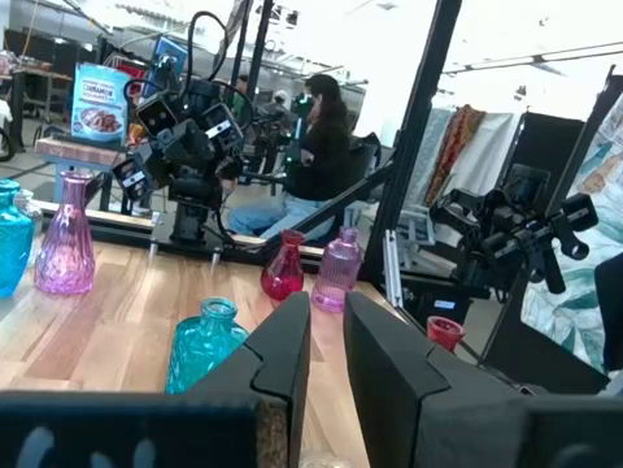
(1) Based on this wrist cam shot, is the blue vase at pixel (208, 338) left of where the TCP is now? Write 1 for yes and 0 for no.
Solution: 1
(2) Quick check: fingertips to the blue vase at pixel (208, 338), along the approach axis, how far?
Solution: 189 millimeters
